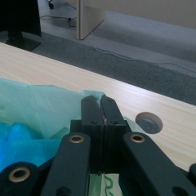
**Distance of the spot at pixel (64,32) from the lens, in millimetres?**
1843 millimetres.

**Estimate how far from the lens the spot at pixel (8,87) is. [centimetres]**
15.8 centimetres.

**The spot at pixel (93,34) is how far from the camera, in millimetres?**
1848 millimetres.

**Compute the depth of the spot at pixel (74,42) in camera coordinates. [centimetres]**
171.8 centimetres.

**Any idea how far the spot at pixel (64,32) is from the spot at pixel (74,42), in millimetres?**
228 millimetres.

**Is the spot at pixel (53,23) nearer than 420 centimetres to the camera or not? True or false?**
True.

